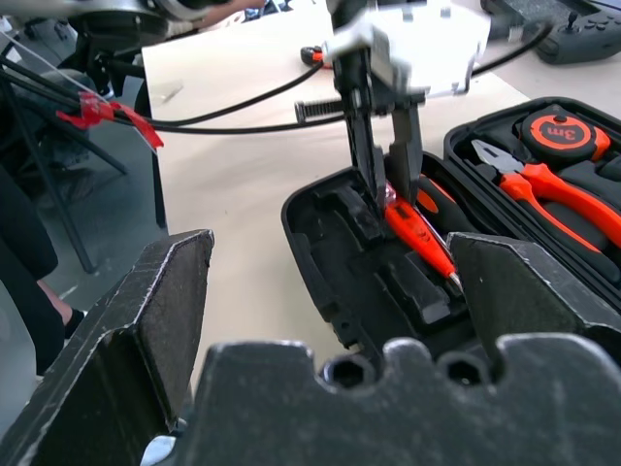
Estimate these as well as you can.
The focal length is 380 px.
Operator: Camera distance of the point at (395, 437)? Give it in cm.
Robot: I'd estimate 4.0 cm.
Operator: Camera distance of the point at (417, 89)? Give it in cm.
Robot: I'd estimate 16.3 cm.
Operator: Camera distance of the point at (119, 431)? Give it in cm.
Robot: I'd estimate 5.9 cm.
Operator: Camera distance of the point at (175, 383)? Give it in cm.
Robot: I'd estimate 6.9 cm.
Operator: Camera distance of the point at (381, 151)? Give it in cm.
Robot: I'd estimate 24.9 cm.
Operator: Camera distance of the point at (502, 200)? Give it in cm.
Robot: I'd estimate 27.2 cm.
